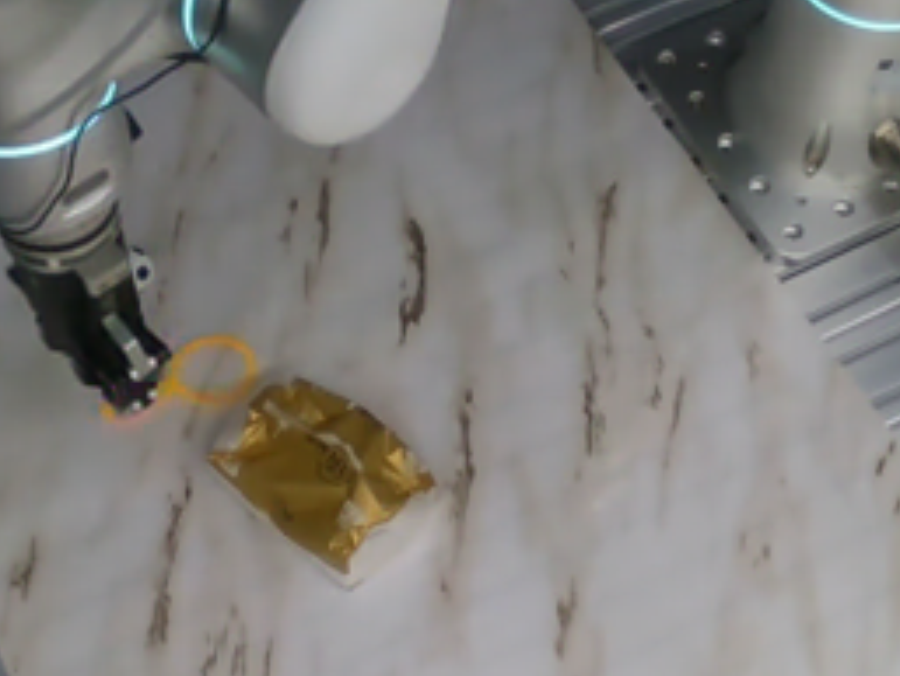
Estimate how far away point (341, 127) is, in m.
0.755
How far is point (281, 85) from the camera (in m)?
0.725
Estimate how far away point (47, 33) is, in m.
0.729
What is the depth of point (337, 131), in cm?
75.7
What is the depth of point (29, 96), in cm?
75.5
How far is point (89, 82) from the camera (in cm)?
78.0
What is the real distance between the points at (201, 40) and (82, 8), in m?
0.057
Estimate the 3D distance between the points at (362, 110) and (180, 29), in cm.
9.5
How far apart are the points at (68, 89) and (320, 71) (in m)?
0.135
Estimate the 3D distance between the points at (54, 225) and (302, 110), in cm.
18.5
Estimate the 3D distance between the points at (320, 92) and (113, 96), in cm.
15.8
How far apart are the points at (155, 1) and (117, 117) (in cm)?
10.3
